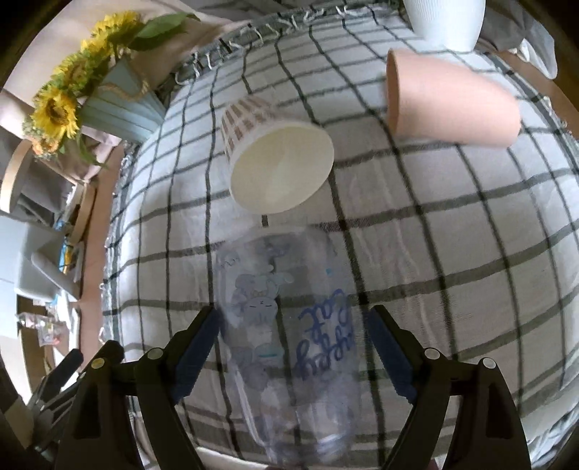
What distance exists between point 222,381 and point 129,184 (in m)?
0.345

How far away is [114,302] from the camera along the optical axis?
23.9 cm

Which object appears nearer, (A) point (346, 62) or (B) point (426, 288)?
(B) point (426, 288)

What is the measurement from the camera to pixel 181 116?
29.1 cm

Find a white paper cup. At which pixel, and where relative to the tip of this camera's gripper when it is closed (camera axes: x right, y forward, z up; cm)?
[279,159], offset (-0.9, 0.1, 9.1)

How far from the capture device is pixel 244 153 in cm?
11.5

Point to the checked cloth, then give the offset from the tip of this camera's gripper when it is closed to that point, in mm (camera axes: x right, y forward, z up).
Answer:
[452,231], offset (110, -5, 48)

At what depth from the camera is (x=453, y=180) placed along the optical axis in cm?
13.0

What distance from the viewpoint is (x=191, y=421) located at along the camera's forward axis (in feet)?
0.509

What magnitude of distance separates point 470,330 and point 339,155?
0.541ft

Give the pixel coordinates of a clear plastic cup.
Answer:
(290, 336)

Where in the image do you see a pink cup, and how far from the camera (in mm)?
[452,105], 93 mm

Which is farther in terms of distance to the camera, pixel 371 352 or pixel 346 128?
pixel 346 128

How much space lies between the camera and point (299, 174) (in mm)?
148

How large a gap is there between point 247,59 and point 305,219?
13.46 inches

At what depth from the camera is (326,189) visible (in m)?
0.165

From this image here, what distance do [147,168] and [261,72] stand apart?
229 millimetres

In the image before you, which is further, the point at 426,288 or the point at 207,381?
the point at 207,381

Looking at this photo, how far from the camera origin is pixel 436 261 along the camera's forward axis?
0.124m

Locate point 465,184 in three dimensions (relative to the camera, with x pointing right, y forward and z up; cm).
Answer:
(13.2, 12.6, 4.8)

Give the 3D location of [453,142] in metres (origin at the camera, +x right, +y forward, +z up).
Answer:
(0.128, 0.127, 0.084)
